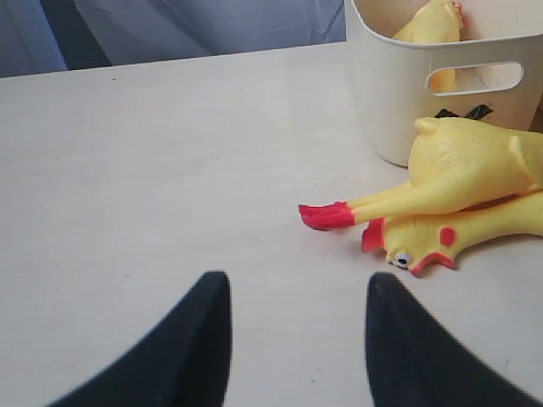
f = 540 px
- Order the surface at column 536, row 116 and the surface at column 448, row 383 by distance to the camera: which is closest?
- The surface at column 448, row 383
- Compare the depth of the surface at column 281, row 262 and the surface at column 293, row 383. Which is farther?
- The surface at column 281, row 262
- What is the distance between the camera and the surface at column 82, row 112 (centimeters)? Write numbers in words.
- Sixty-five centimetres
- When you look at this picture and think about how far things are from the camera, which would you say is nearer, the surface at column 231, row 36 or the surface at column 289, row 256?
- The surface at column 289, row 256
